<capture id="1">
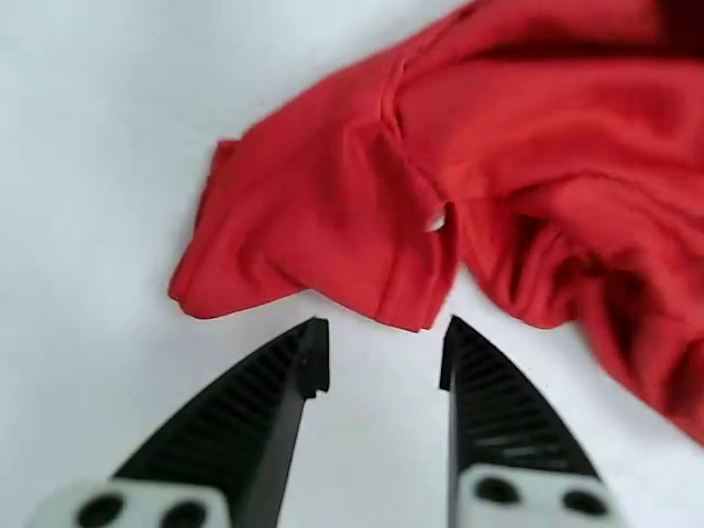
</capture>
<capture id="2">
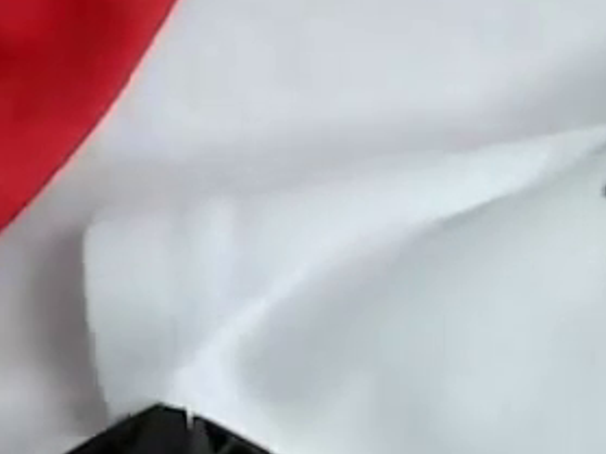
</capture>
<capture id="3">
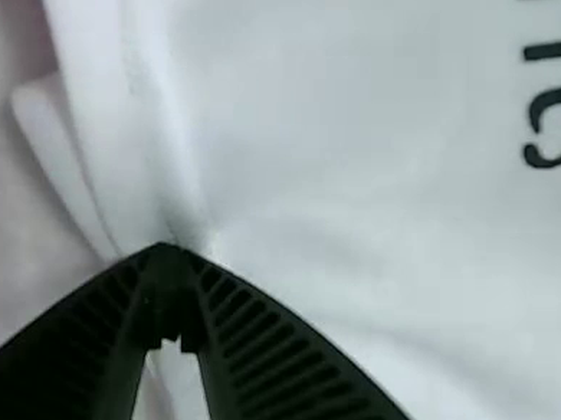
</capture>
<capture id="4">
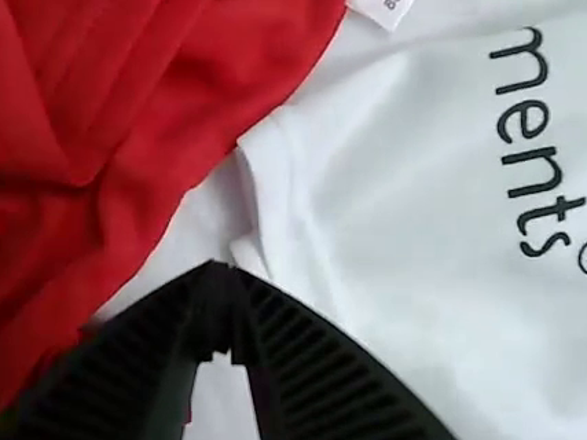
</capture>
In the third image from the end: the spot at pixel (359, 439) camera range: 14cm
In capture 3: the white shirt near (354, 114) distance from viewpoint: 11cm
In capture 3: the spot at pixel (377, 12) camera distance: 10cm
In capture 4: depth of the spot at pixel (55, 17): 14cm
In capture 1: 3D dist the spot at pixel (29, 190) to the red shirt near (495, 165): 21cm
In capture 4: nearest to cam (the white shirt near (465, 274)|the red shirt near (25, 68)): The red shirt
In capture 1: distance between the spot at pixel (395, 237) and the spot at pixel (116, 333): 13cm
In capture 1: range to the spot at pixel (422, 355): 20cm
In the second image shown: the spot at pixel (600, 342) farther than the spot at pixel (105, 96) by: 2cm
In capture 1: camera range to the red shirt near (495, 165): 17cm
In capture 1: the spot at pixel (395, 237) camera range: 19cm
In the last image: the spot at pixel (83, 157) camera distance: 15cm
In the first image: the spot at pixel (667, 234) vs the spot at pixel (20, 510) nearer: The spot at pixel (667, 234)
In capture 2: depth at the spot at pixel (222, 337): 13cm
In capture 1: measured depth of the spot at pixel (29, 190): 23cm
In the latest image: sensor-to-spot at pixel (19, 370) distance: 17cm
